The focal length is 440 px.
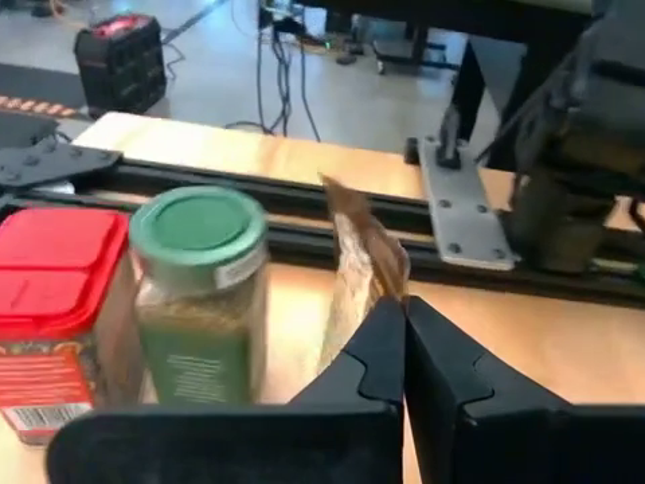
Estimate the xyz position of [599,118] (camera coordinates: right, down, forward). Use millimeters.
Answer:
(143, -64, 212)

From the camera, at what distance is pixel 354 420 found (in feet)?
0.112

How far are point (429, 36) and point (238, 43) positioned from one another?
1400 mm

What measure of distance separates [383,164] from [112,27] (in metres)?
2.071

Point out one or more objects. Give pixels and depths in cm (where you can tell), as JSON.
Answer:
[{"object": "red boxy packet", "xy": [28, 316], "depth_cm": 14.9}, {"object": "green-lidded jar", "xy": [200, 309], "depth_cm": 15.3}, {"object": "brown sachet", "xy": [362, 274]}]

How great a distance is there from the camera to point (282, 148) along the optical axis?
416 mm

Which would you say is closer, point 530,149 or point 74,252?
point 74,252

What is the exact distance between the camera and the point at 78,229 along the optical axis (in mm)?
182

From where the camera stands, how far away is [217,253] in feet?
0.471

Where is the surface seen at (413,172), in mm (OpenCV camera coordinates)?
(86, -65, 405)

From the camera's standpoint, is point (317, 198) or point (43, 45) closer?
point (317, 198)

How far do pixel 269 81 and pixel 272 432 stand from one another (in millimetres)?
2798

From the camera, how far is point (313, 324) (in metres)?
0.257

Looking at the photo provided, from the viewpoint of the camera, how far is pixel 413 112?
2.547m

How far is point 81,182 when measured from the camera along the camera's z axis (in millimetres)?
317

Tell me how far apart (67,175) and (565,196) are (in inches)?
12.86

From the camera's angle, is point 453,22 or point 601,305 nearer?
point 601,305

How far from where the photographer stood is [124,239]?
0.187 metres
